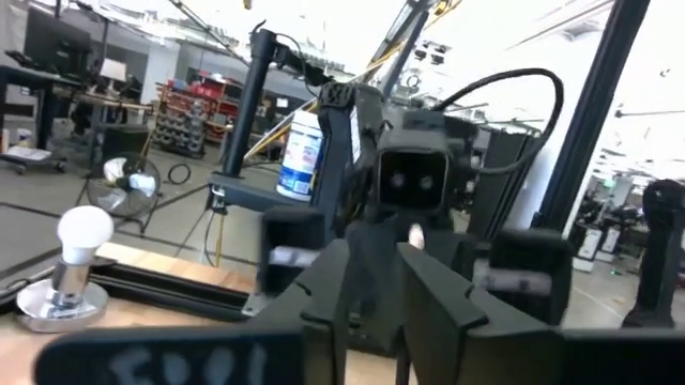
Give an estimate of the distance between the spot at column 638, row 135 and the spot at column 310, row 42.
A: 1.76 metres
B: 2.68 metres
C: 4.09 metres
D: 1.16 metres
C
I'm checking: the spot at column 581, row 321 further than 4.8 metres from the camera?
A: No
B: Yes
A
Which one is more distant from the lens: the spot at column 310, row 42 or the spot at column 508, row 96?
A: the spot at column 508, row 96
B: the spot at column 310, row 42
B
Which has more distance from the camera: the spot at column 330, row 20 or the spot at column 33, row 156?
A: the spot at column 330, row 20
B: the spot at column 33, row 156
A
